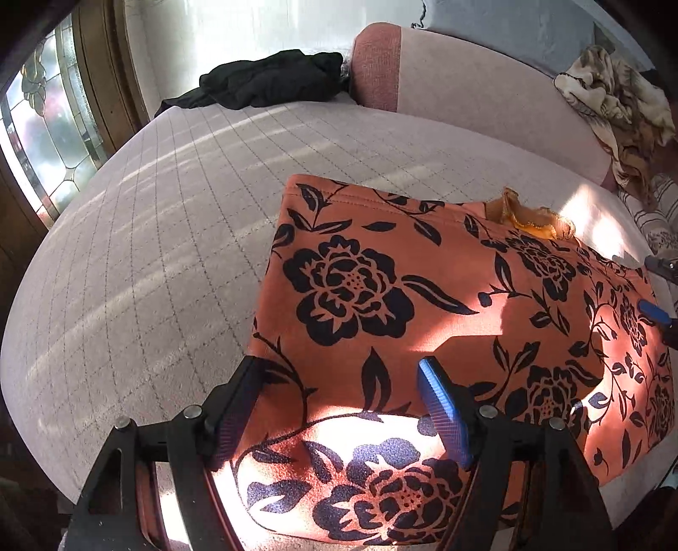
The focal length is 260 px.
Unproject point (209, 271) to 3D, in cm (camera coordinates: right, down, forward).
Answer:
(-9.8, -1.5, 18.2)

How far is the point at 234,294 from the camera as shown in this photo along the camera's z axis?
6.73 inches

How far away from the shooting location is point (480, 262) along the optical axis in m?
0.16

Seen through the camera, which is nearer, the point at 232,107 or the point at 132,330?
the point at 132,330

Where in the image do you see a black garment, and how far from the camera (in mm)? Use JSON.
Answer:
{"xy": [271, 81], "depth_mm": 342}

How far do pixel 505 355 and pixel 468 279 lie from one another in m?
0.06

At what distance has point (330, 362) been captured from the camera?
12.6 centimetres

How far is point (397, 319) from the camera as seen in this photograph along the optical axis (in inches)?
5.45

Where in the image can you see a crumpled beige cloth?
(619, 110)

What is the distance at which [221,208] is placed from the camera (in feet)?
0.73

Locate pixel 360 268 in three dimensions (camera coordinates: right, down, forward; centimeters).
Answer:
(1.4, -1.3, 15.5)

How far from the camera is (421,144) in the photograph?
0.32 metres

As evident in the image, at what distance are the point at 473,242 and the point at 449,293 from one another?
0.180 ft

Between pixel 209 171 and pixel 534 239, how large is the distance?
363 mm

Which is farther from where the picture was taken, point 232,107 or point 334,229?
point 232,107

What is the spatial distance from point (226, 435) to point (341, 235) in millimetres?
134

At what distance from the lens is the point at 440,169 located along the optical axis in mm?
282

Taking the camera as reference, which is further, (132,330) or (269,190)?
(269,190)

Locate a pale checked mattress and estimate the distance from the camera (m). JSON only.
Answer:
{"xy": [161, 254], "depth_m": 0.190}

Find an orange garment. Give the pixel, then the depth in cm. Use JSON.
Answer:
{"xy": [424, 322], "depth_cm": 13.7}

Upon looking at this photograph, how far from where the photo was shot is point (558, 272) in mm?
159
